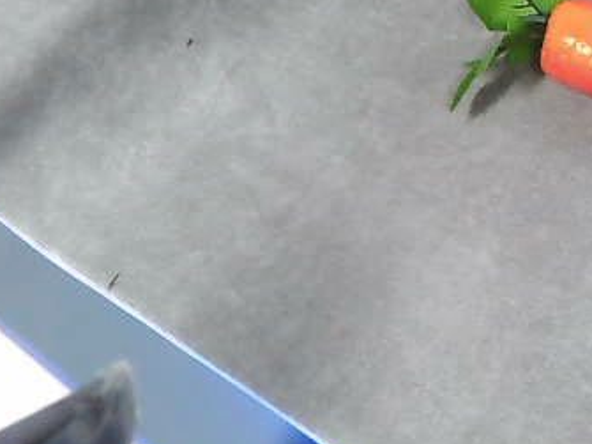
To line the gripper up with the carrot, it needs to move 8.0 centimeters right.
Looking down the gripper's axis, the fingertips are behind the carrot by 25.8 centimeters.
